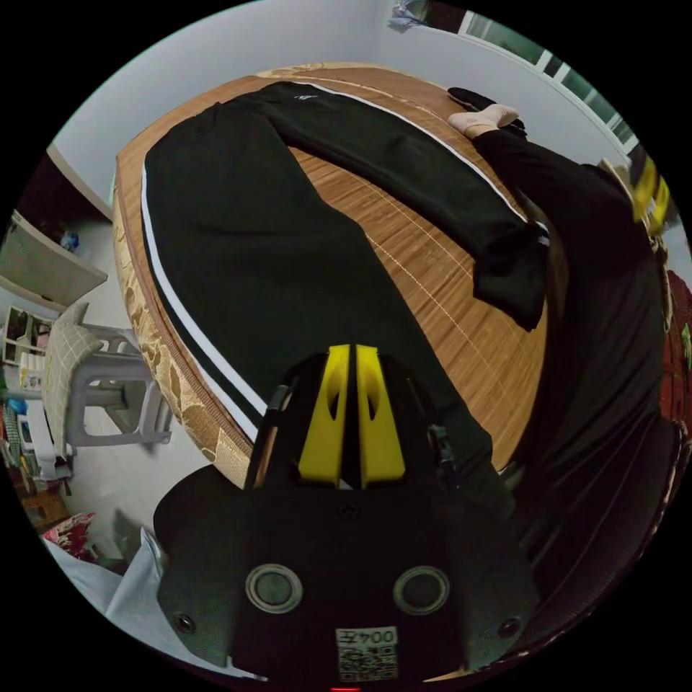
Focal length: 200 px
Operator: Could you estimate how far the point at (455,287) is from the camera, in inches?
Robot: approx. 10.1 inches
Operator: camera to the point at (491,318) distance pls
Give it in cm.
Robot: approx. 25.6 centimetres
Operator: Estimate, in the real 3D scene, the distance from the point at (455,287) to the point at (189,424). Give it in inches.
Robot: approx. 16.2 inches
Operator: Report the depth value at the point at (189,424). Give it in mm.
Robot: approx. 211 millimetres
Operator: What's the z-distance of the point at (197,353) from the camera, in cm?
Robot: approx. 20.6 centimetres
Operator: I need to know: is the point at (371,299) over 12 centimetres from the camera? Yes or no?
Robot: yes
